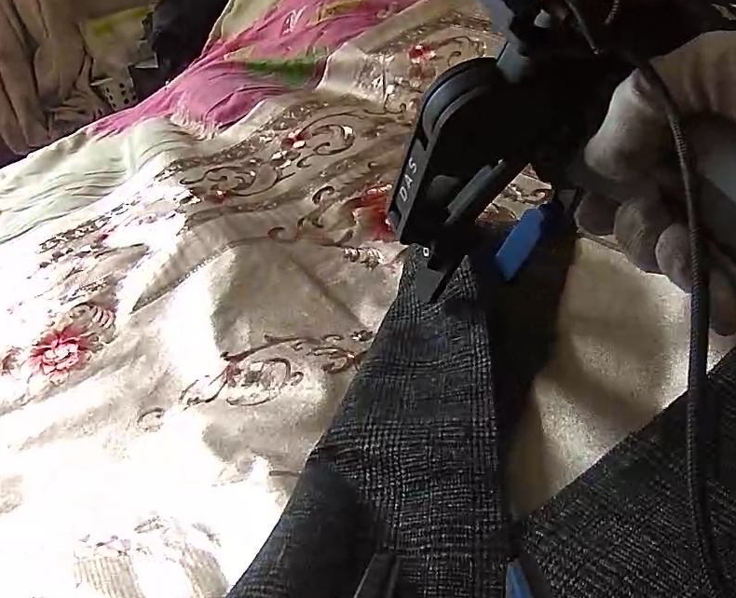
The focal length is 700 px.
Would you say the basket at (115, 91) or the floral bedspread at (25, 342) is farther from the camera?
basket
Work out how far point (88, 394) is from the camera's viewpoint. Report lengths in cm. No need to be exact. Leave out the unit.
37
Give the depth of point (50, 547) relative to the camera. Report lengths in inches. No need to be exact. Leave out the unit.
10
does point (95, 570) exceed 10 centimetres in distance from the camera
Yes
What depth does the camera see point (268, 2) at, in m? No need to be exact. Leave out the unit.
1.06
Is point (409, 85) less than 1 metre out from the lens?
Yes
